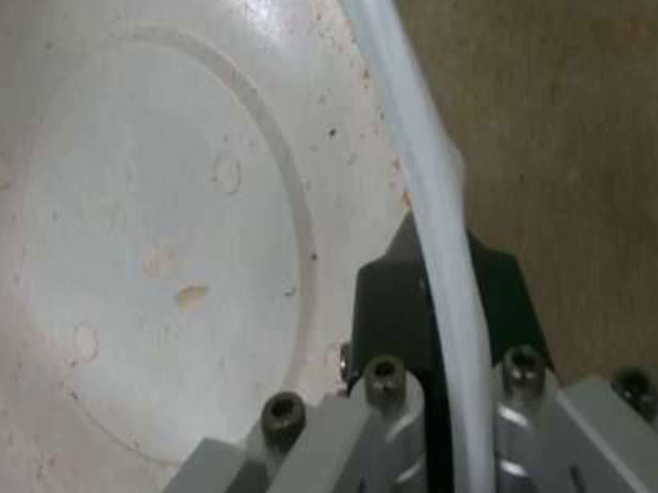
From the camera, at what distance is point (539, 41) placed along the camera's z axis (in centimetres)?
64.3

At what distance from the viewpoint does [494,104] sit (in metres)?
0.68

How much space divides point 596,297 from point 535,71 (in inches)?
9.50

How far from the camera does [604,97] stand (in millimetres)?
624

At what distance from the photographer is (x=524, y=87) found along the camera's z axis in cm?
66.3

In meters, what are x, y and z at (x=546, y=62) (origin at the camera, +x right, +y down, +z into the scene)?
(0.279, -0.178, 0.645)

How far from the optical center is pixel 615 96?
619 mm

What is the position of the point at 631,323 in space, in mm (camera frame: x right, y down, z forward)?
(400, 77, 668)

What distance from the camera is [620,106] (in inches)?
24.34

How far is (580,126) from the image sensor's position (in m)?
0.64

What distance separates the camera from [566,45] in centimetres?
63.1

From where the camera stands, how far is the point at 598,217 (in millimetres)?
658

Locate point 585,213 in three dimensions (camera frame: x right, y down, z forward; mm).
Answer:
(337, -32, 664)
